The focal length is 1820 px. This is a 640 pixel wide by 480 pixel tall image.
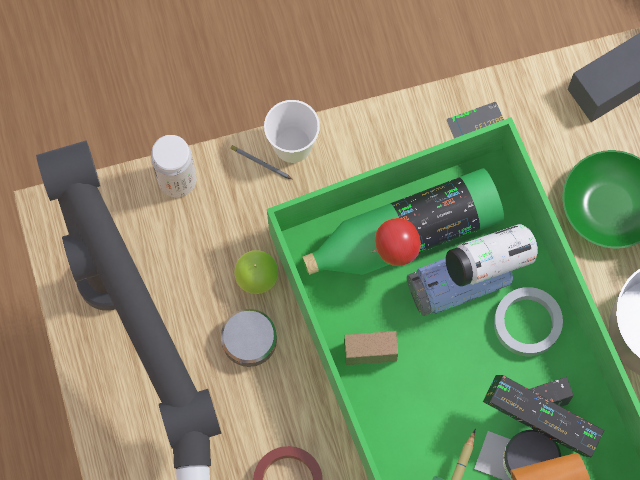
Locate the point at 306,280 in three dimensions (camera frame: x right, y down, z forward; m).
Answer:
(-0.021, 0.063, 2.829)

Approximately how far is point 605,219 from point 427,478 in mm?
496

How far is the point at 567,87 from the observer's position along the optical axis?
2.918 meters

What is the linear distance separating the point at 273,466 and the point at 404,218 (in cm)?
42.4

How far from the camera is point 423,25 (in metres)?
3.886

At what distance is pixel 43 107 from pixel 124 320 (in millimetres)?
1315

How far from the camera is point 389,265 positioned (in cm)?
283.5

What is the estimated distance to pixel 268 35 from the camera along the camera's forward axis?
3.882m

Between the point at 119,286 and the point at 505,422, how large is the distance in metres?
0.626

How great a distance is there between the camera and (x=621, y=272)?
111.56 inches

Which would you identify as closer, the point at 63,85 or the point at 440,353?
the point at 440,353

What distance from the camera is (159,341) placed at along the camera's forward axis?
261.6 cm

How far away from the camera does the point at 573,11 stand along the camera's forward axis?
3.894 m

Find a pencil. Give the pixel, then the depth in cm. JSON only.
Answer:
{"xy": [260, 162], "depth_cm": 287.8}

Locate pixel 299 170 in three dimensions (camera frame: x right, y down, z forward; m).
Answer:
(-0.032, -0.110, 2.881)

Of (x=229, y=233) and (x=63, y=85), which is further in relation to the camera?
(x=63, y=85)

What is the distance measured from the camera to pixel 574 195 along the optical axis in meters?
2.852
